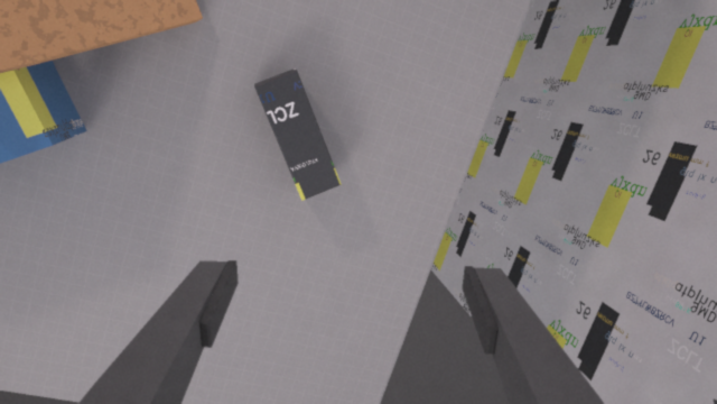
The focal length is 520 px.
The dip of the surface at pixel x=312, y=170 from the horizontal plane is 0 degrees.
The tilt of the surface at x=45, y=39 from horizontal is 34 degrees.
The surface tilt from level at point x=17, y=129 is 0 degrees.
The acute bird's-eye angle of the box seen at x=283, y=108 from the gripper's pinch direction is 68 degrees.
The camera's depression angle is 71 degrees.
